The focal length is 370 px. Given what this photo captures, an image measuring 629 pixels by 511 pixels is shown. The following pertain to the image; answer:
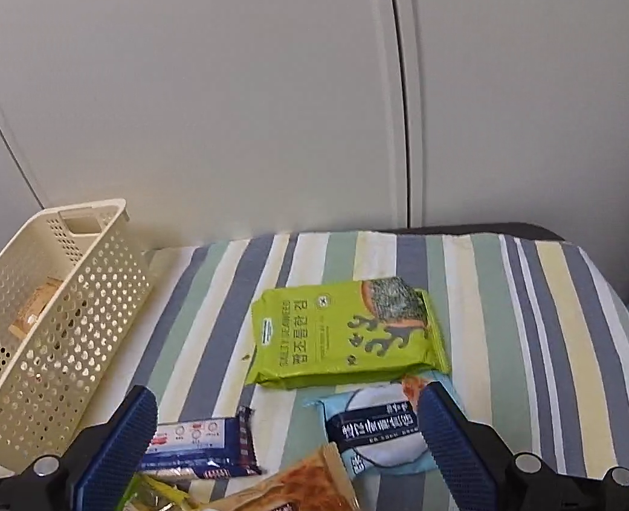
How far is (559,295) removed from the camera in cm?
30.0

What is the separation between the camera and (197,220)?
1.363 ft

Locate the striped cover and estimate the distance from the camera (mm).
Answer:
(561, 324), 278 mm

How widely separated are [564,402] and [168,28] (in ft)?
1.483

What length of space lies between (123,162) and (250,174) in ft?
0.469

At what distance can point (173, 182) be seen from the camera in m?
0.381

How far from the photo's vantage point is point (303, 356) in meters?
0.260

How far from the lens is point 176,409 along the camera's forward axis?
0.909 ft

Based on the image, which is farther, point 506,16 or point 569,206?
point 569,206

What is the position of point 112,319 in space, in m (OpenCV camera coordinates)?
(-0.196, 0.060, 0.319)

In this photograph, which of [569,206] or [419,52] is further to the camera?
[569,206]

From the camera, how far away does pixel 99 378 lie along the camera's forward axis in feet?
0.975

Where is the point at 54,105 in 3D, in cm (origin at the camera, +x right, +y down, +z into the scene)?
(-27.4, -17.0, 30.6)

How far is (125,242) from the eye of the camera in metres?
0.338

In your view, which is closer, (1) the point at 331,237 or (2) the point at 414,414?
(2) the point at 414,414

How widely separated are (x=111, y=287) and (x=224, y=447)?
7.54 inches

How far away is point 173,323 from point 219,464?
167 mm

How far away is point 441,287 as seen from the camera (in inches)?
12.96
